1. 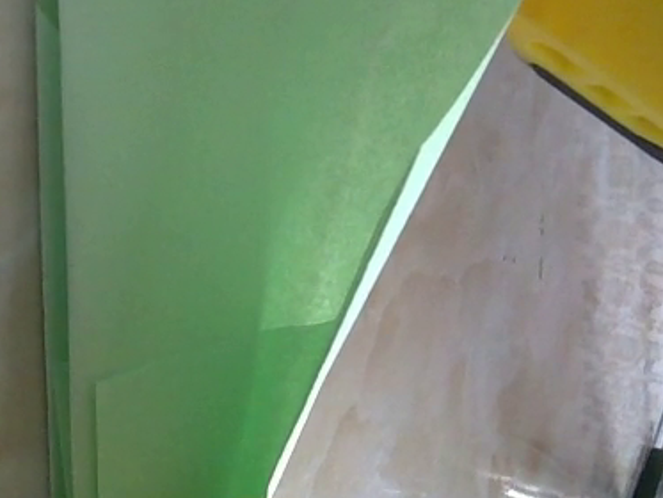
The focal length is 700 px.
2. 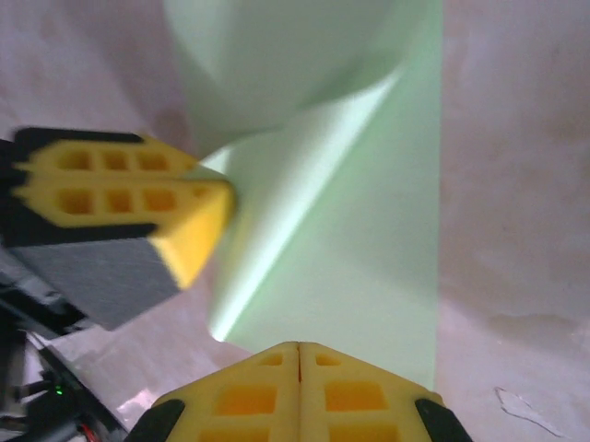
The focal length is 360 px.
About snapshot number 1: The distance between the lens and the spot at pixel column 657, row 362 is 16.8in.
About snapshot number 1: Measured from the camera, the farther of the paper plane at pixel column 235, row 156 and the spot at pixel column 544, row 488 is the spot at pixel column 544, row 488.
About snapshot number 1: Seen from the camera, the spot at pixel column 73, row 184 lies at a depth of 3.0in.
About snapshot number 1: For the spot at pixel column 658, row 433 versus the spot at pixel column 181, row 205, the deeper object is the spot at pixel column 658, row 433.
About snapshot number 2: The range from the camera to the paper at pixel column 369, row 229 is 4.3in.
